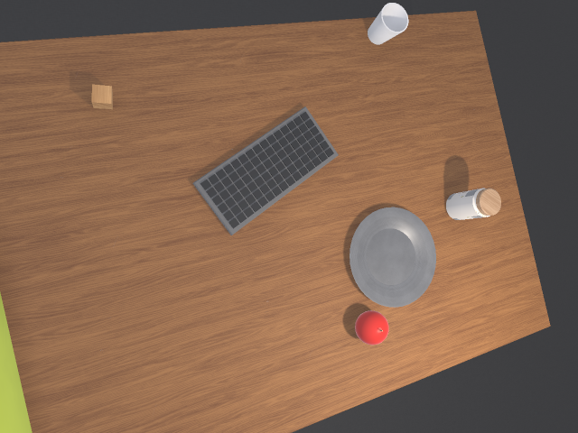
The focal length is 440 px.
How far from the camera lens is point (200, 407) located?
2.775 feet

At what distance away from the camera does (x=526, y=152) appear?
2.010 metres

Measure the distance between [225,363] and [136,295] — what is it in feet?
0.723

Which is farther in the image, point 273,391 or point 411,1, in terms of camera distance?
point 411,1

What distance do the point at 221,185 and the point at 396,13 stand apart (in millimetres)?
567

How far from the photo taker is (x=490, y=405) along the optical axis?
1828 millimetres

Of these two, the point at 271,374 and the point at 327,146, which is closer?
the point at 271,374

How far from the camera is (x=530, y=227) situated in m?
1.979

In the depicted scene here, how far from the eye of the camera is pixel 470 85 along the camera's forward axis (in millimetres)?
1129

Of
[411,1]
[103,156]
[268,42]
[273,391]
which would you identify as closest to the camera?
[103,156]

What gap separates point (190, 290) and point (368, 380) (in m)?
0.442

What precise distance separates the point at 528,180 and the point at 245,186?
1.624m

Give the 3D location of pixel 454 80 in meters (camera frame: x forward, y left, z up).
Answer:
(1.114, -0.423, 0.347)

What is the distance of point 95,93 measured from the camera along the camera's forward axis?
0.799 meters

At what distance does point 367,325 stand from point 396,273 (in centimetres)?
15.7

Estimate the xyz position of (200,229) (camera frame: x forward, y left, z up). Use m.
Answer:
(0.874, 0.178, -0.026)

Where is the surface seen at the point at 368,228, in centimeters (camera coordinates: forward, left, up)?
(98.5, -18.0, -2.8)

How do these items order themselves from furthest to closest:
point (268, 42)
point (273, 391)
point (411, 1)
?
point (411, 1)
point (268, 42)
point (273, 391)

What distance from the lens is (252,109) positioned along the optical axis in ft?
3.053

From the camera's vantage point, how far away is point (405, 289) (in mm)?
1006

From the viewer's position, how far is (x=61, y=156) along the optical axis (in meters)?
0.803

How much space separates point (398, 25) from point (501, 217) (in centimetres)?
54.7

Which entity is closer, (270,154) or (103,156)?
(103,156)
